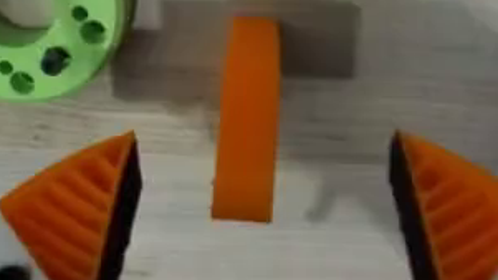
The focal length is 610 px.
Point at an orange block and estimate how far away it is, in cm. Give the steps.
Pixel: (244, 176)
Endpoints: (221, 117), (277, 121)
Apparent size = sqrt((277 - 221)^2 + (121 - 117)^2) = 56 px
Physical size ≈ 1.8 cm
Distance from the camera = focal length * physical size / apparent size = 610 * 1.8 / 56 = 19.6 cm
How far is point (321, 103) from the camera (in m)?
0.270
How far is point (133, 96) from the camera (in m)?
0.271
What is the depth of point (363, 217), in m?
0.298
